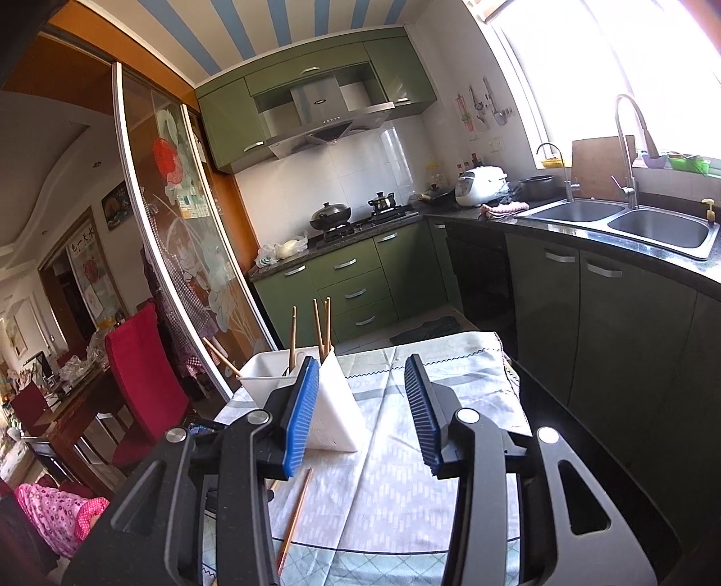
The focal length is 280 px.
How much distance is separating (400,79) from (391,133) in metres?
0.548

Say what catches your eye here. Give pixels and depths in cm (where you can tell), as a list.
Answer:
- sink (631,226)
- darker chopstick (295,519): 26.8 cm
- holder (334,406): 32.5 cm

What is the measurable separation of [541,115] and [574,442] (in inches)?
64.45

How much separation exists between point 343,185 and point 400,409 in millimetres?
2114

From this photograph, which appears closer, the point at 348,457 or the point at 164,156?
the point at 348,457

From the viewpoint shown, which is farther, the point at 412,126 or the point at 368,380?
the point at 412,126

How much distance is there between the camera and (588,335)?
2.086ft

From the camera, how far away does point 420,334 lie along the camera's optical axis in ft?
6.361

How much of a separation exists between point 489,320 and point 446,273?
0.548 m

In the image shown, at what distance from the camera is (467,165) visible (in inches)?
71.05

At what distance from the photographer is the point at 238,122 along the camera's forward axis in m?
1.590

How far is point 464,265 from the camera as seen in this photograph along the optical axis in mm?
1464

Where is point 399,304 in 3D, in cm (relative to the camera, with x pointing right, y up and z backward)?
(29.4, -4.6, -200.1)

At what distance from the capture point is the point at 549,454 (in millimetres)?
56

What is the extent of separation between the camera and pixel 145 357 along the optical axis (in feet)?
3.116

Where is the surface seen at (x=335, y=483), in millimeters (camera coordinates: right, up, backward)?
(-30, -253, -316)

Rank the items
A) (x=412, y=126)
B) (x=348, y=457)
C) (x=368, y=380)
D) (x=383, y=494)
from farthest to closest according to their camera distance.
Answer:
(x=412, y=126) → (x=368, y=380) → (x=348, y=457) → (x=383, y=494)

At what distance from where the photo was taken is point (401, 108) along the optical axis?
1.786 m
